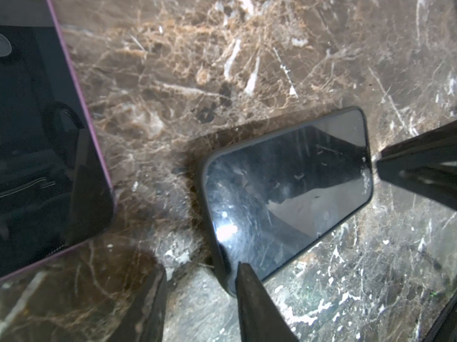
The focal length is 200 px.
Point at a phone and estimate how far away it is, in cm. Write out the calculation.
Location: (283, 185)
Opposite edges: (270, 133), (307, 247)
Apparent span = √((307 − 270)² + (247 − 133)²) = 120 px
Real span ≈ 7.3 cm
Distance from the camera = focal length × real span ÷ apparent span = 200 × 7.3 ÷ 120 = 12.2 cm
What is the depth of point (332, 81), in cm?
15.3
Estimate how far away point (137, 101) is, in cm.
9.2
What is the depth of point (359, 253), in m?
0.17
